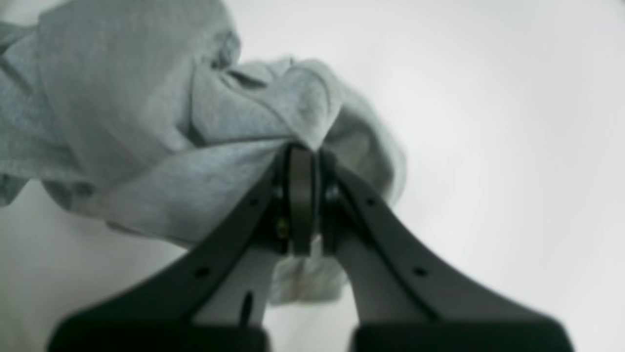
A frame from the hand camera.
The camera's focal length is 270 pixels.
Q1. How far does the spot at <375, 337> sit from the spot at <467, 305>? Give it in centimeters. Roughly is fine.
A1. 2 centimeters

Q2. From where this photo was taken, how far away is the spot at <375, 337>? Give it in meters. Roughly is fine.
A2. 0.04 meters

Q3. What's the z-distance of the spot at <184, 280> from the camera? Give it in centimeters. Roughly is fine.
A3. 6 centimeters

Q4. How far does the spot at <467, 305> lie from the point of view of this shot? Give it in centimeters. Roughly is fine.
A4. 5 centimeters

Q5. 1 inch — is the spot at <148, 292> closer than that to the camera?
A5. no

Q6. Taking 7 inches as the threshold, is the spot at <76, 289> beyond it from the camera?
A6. yes

